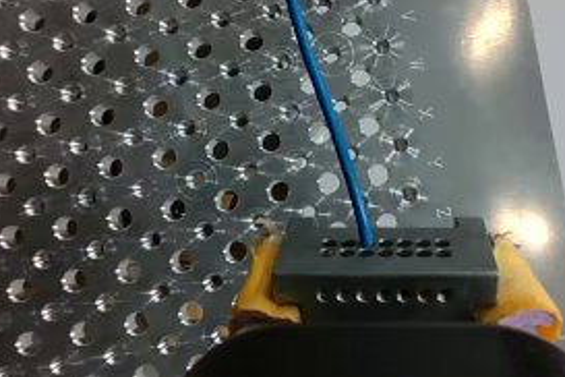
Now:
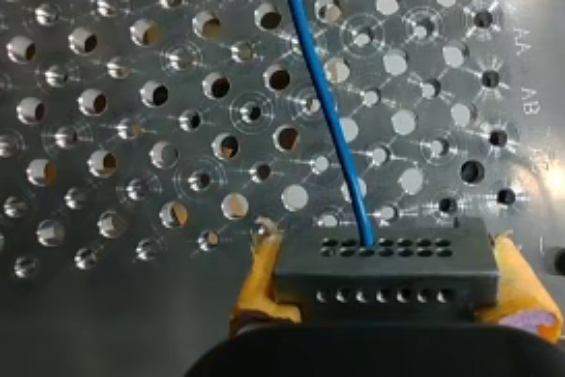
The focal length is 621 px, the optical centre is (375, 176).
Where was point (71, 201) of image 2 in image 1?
out of view
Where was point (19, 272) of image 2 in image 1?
out of view
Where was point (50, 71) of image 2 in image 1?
[44, 308]
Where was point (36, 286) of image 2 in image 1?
out of view
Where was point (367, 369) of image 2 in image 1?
on the gripper
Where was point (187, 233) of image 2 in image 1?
out of view
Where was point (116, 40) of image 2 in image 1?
[103, 278]
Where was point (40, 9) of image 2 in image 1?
[36, 254]
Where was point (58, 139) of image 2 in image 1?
[51, 368]
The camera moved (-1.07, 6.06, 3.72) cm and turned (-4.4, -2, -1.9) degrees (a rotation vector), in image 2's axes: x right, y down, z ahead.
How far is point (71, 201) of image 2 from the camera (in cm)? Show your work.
In image 1: out of view, so can't triangulate
Depth ~ 20.4 cm
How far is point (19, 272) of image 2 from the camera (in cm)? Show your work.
In image 1: out of view, so can't triangulate
Depth ~ 20.4 cm
